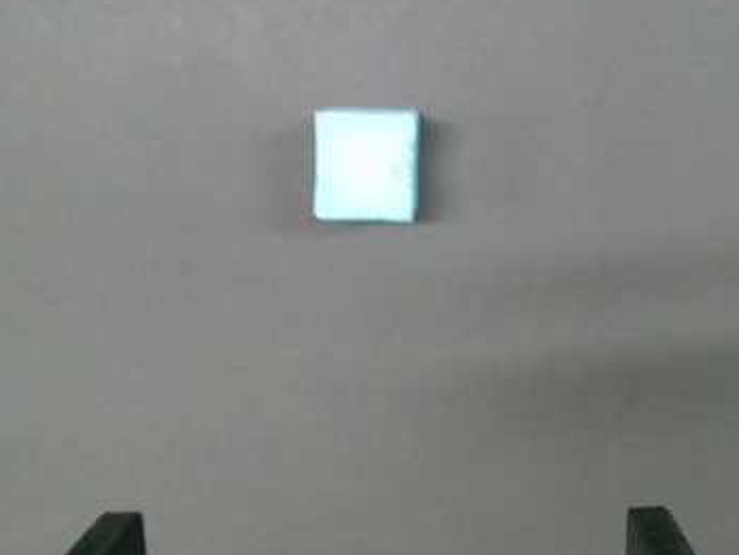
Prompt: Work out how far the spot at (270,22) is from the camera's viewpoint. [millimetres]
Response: About 527 mm from the camera.

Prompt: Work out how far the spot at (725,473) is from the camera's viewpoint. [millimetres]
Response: About 559 mm from the camera.

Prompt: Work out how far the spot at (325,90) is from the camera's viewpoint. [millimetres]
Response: About 533 mm from the camera.

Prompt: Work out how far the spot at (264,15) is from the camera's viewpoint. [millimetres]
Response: About 526 mm from the camera.

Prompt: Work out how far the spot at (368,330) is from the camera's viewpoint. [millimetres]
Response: About 564 mm from the camera.

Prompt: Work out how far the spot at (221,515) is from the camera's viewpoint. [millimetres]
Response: About 604 mm from the camera.

